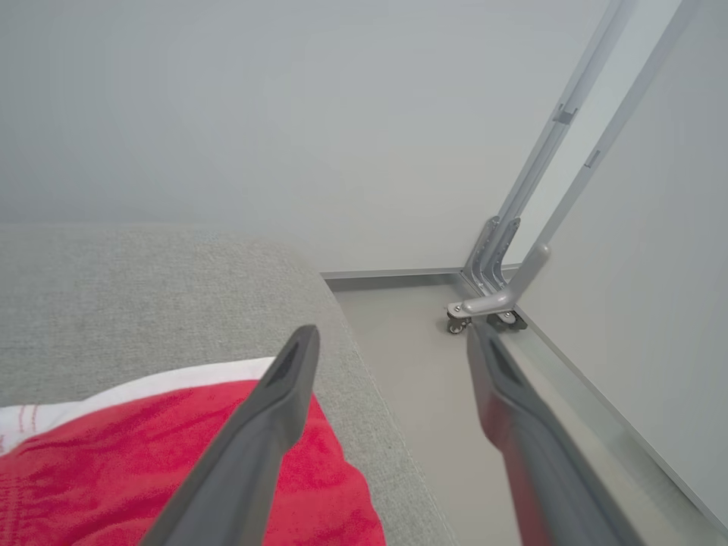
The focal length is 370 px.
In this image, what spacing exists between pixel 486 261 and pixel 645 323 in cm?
41.6

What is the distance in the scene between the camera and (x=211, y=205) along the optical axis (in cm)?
62.3

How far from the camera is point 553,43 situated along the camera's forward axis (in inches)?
25.80

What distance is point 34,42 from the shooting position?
42.9cm

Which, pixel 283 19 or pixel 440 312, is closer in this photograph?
pixel 283 19

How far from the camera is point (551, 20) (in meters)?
0.626

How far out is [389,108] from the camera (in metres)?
0.627

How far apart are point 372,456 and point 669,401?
59.3cm

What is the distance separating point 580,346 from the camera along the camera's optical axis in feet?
2.319

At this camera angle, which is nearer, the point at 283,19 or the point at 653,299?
the point at 283,19

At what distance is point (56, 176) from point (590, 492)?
66.5cm

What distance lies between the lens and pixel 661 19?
58.6cm

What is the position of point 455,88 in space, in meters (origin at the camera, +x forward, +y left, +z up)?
(0.647, -0.154, 0.312)

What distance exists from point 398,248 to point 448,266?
181 mm

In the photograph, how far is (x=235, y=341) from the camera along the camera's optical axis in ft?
0.811

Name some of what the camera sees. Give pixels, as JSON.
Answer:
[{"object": "garment", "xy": [131, 463]}]

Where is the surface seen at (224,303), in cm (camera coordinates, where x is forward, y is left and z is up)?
(27.5, 10.0, -2.3)

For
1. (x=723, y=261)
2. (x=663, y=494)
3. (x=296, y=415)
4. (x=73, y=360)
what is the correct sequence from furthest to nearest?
(x=663, y=494) > (x=723, y=261) > (x=73, y=360) > (x=296, y=415)
